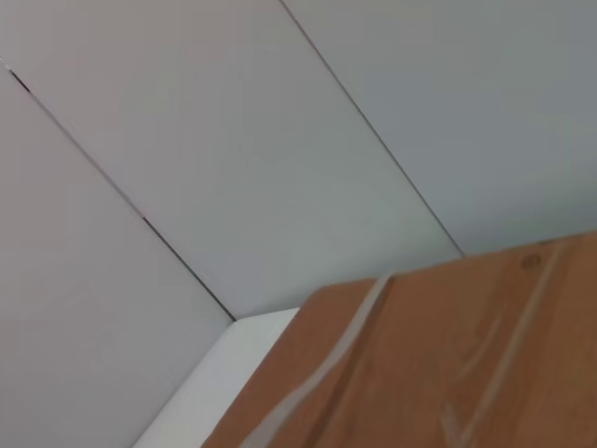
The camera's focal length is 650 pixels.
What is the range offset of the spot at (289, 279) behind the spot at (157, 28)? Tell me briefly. The spot at (289, 279) sits 16.4 cm further back.
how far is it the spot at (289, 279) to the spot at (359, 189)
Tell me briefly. Roughly 22.2 cm in a straight line.
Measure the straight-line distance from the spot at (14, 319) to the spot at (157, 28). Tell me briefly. It comes to 41.2 cm.
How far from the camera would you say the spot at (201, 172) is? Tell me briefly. 85.9 cm or so.
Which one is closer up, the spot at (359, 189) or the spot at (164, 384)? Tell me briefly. The spot at (359, 189), by the look of it.
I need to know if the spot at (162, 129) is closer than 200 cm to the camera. yes
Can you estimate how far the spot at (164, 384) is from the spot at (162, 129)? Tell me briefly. That's roughly 37.6 cm.
